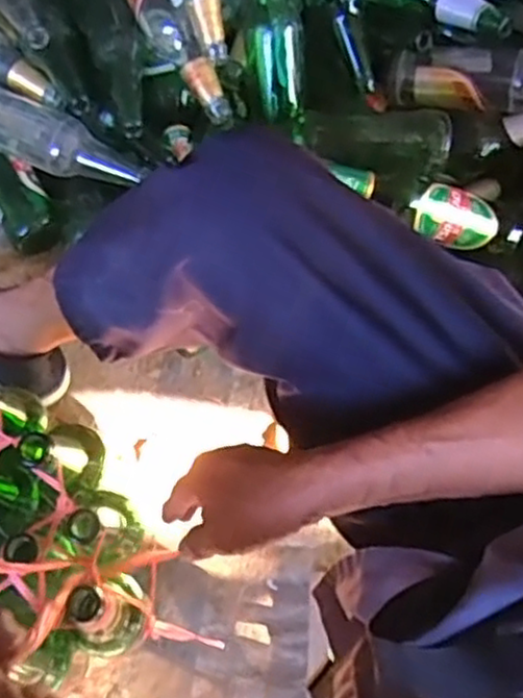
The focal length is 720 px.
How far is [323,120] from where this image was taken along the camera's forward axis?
2.567 ft

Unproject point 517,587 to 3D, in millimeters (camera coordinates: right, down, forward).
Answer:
(128, 119, 382)

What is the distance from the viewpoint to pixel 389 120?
779 mm

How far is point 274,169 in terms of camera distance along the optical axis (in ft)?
1.504

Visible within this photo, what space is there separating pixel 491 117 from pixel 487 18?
117mm

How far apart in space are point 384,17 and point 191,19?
9.83 inches

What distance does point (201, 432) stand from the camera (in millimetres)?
814

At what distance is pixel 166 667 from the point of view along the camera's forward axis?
0.735 meters

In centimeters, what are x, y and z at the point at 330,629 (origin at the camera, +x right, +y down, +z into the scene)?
(4.4, 18.2, 48.6)

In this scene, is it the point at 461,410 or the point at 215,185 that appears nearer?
the point at 461,410

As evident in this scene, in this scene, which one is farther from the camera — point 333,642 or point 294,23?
point 294,23

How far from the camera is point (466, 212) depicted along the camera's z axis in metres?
0.789

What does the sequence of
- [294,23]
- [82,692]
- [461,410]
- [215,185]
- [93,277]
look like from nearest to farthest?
[461,410] → [215,185] → [93,277] → [82,692] → [294,23]

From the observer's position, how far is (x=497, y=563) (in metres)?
0.395

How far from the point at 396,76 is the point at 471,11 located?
0.109 meters

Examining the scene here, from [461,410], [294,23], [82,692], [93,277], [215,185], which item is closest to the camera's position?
[461,410]

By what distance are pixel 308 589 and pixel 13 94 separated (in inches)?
25.50

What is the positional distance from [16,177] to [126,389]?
0.291 metres

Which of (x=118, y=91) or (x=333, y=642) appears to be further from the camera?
(x=118, y=91)

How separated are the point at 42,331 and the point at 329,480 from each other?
0.409 m

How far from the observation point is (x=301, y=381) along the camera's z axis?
490mm

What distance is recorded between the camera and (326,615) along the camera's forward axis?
492 mm

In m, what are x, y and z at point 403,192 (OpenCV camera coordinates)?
(0.148, -0.165, 0.768)
